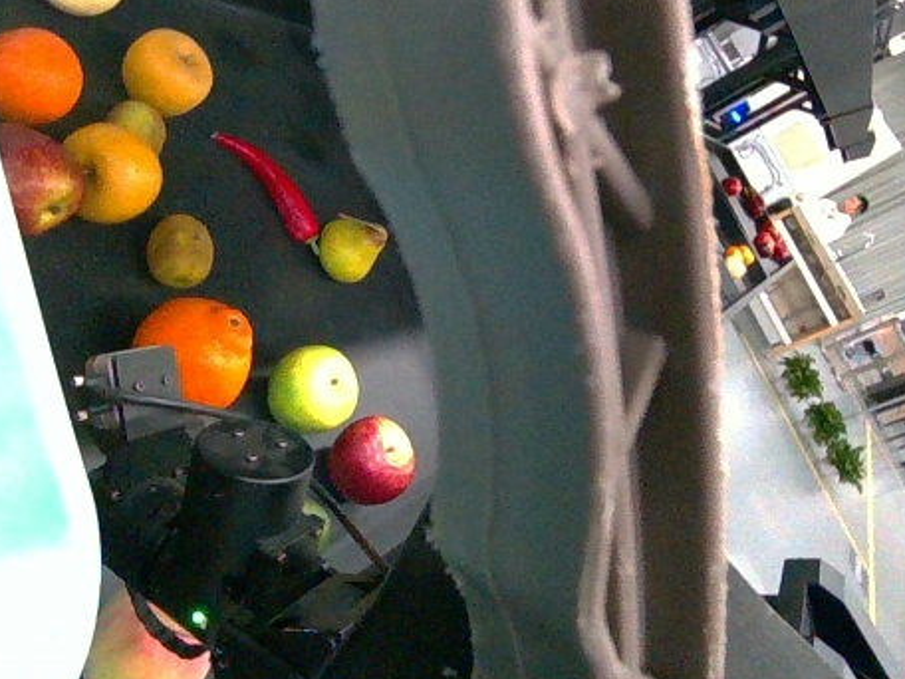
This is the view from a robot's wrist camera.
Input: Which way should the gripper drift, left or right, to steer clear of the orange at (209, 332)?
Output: right
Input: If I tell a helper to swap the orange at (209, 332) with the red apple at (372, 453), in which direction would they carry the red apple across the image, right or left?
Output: left
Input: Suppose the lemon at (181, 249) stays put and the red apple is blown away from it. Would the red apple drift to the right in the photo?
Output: yes
